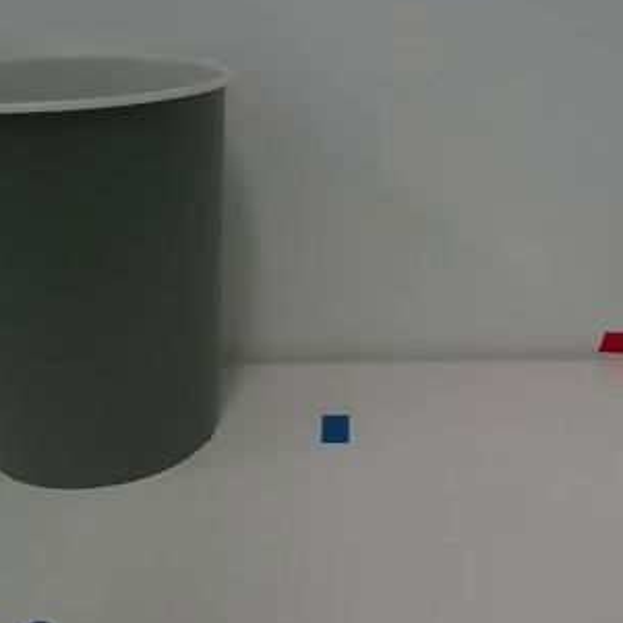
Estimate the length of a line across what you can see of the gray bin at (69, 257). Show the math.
Actual span ≈ 29.2 cm
Opposite edges: (45, 61), (45, 485)
Span in the image = 485 - 61 = 424 px
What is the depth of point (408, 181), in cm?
58.7
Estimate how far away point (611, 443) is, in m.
0.536
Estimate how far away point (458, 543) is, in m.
0.454
